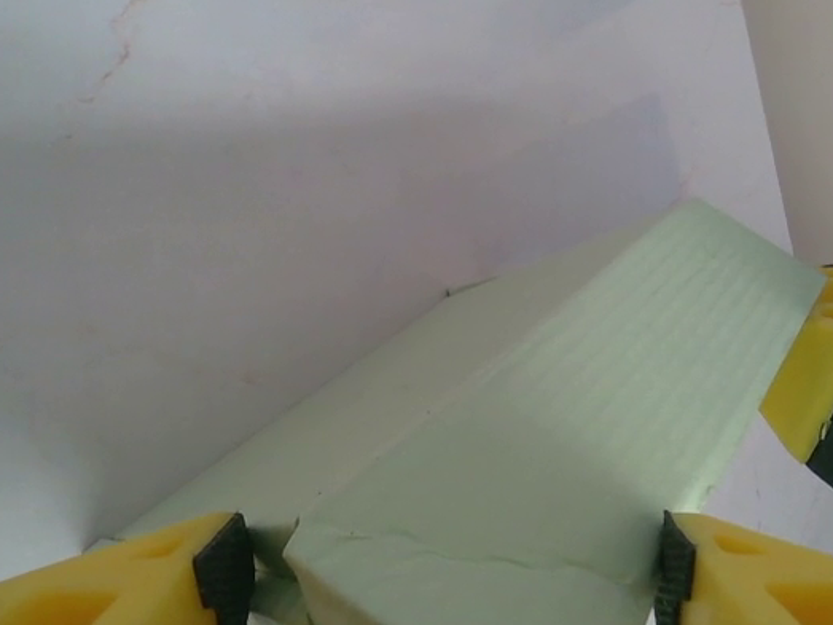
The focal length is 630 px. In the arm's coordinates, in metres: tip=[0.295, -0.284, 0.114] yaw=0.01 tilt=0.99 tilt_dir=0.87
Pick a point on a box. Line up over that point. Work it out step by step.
Box: pixel (532, 461)
Where the gripper would land: (447, 548)
Gap right in the image ~ 0.013 m
Gap up in the image ~ 0.013 m
Image right, in the arm's axes = (cos(yaw), sin(yaw)) = (cos(0.01), sin(0.01)) = (1.000, 0.010)
Image up, in the arm's axes = (-sin(yaw), cos(yaw)) = (-0.010, 1.000)
Move = gap right * image right + gap up * image up = 0.013 * (1.000, 0.010) + 0.013 * (-0.010, 1.000) = (0.013, 0.013) m
Target = tip + move = (0.295, -0.284) + (0.013, 0.013) = (0.308, -0.271) m
Length of the move = sqrt(0.013**2 + 0.013**2) = 0.018 m
Lined up already (within 0.02 m)? 0.018 < 0.02, so yes
